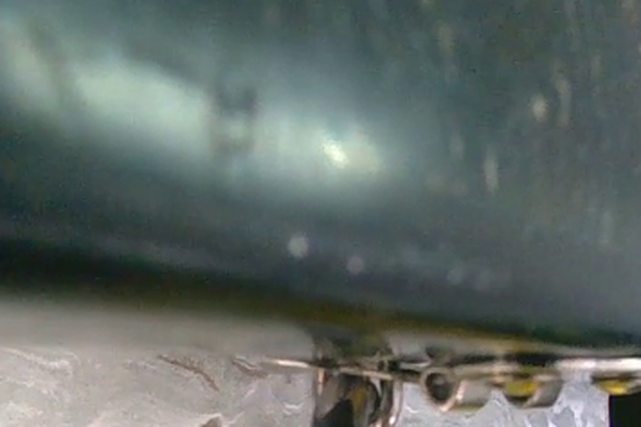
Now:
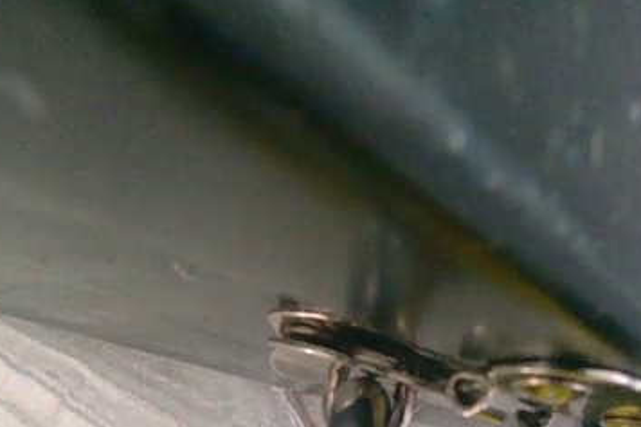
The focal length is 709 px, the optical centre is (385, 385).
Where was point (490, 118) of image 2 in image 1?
moved
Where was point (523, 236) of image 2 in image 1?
moved
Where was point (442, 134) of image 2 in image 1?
moved
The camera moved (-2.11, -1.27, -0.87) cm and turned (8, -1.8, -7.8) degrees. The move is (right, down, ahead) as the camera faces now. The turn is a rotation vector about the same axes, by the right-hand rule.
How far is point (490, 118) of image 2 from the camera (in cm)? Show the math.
Same point in image 1: it moved, so can't triangulate
Depth ≈ 4.0 cm
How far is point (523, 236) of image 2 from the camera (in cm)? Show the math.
Same point in image 1: it moved, so can't triangulate
Depth ≈ 4.4 cm
